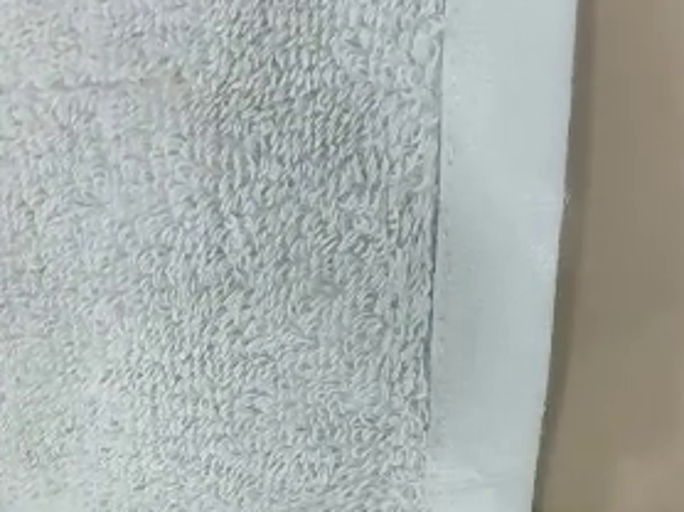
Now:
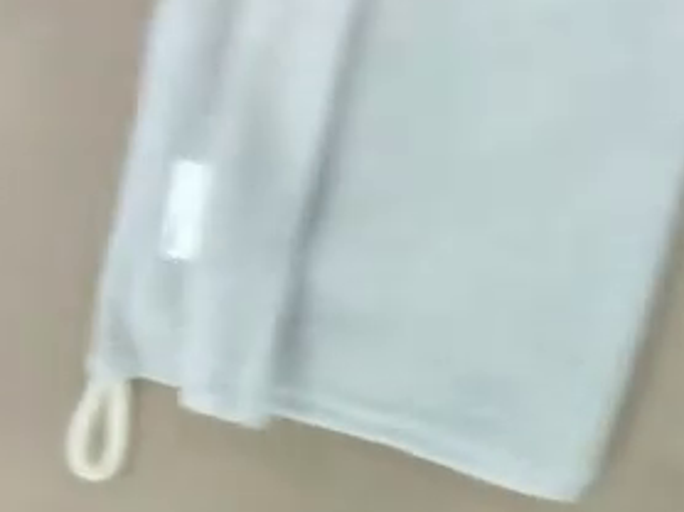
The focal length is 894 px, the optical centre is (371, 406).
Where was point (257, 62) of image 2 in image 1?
out of view
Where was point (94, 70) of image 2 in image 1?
out of view
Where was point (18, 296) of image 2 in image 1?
out of view
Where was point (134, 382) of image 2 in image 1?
out of view
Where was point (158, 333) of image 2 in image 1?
out of view
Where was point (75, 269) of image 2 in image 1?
out of view
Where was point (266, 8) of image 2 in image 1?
out of view
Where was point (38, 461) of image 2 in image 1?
out of view
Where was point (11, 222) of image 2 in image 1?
out of view
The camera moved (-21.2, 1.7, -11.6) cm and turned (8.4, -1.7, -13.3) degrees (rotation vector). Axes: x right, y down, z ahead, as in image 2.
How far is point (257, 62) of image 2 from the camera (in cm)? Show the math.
Match in image 1: out of view, so can't triangulate
Estimated depth ≈ 26.0 cm
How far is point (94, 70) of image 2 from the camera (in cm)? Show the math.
Match in image 1: out of view, so can't triangulate
Estimated depth ≈ 26.9 cm
